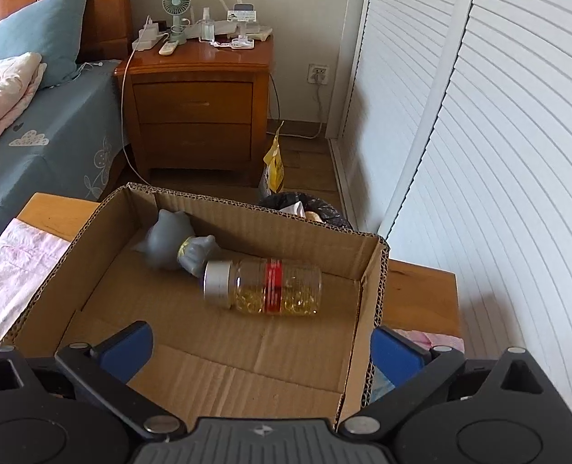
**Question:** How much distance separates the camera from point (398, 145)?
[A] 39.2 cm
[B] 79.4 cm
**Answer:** B

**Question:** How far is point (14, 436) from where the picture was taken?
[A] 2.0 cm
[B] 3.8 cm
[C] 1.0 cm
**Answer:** B

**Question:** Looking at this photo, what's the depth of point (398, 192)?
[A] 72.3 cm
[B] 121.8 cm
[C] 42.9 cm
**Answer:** A

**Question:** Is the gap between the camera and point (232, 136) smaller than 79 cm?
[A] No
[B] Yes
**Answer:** A

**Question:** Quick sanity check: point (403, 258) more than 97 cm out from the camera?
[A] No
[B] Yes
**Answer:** A

